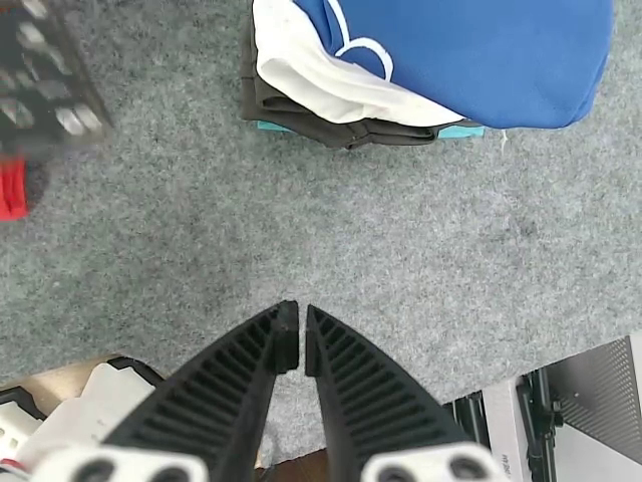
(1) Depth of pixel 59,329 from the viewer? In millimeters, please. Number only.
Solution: 229
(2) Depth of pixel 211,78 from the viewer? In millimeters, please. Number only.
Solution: 236
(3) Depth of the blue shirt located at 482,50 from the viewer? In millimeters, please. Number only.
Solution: 189
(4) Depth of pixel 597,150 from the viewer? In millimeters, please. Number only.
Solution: 316
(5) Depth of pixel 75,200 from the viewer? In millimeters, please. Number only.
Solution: 225
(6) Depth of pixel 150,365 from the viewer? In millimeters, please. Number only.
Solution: 243
